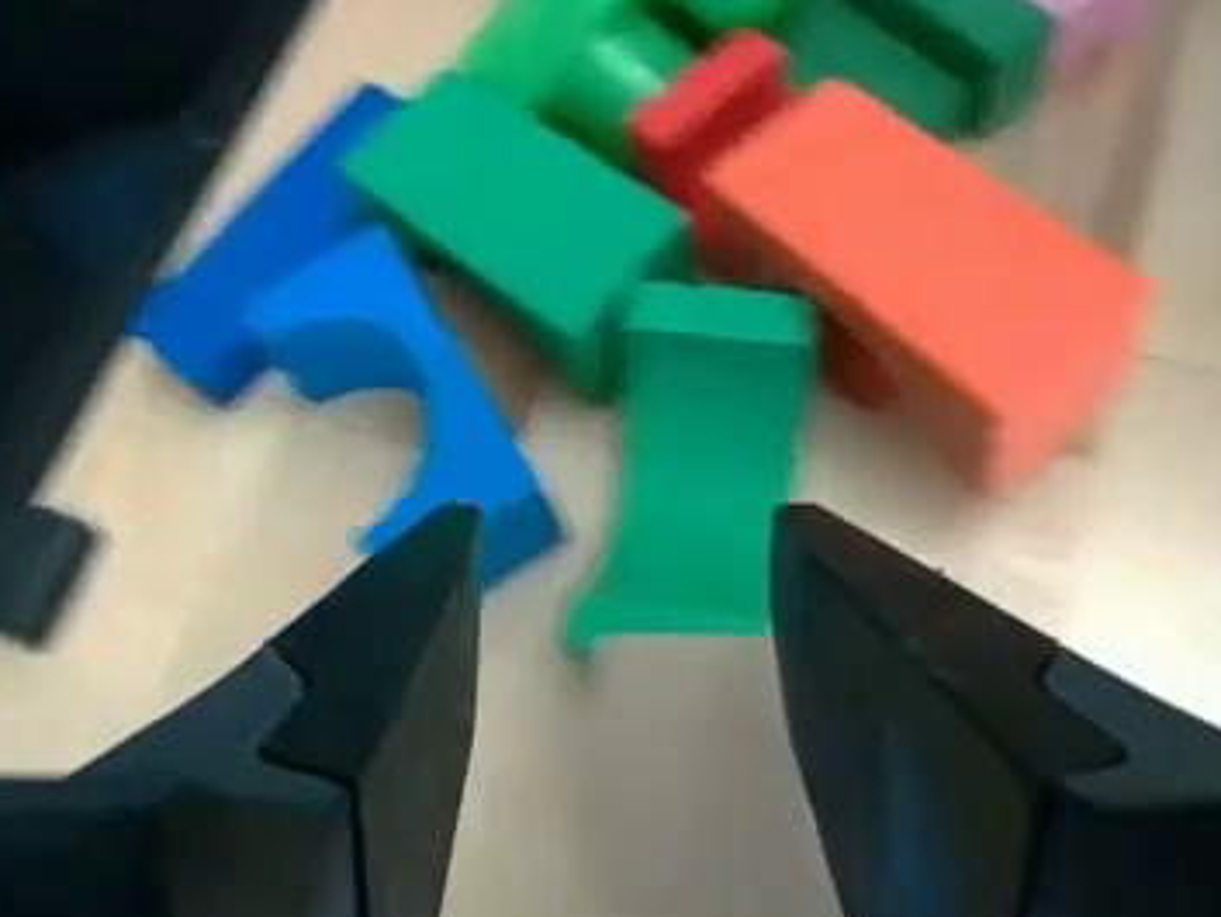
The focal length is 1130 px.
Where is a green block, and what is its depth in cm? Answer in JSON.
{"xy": [679, 468], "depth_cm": 18.9}
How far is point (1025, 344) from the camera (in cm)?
15.4
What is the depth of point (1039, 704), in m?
0.066
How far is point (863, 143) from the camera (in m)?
0.179
